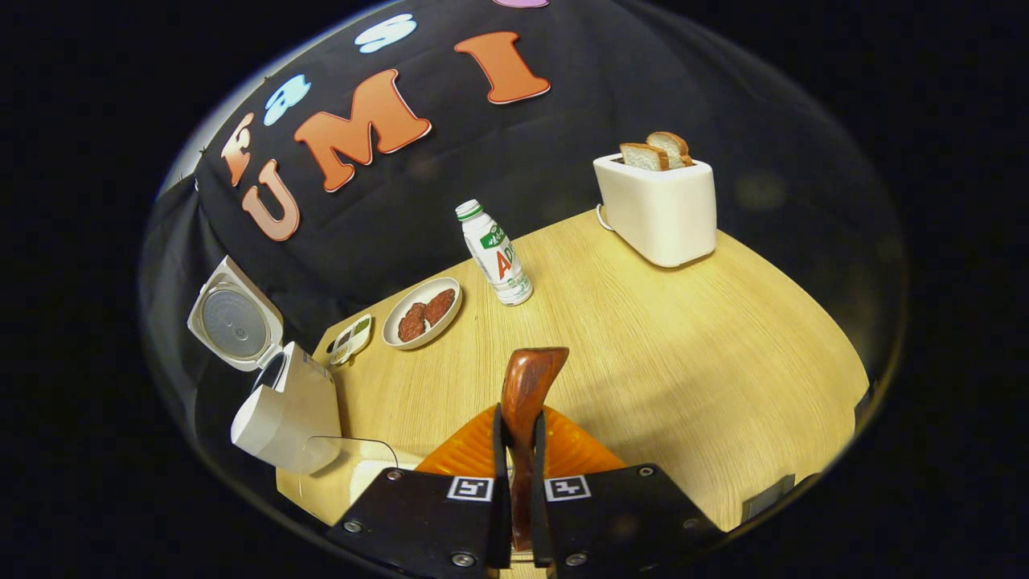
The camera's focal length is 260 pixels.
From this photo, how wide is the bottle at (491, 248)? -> about 6 centimetres
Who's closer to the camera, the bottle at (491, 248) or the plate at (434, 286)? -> the bottle
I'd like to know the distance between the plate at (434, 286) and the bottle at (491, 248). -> about 28 centimetres
